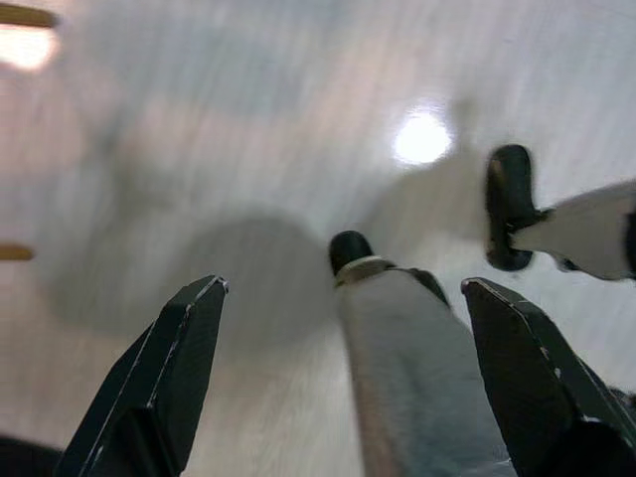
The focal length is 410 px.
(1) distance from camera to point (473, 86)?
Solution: about 0.563 m
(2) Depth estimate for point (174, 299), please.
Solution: about 0.090 m
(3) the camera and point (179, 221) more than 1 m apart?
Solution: no
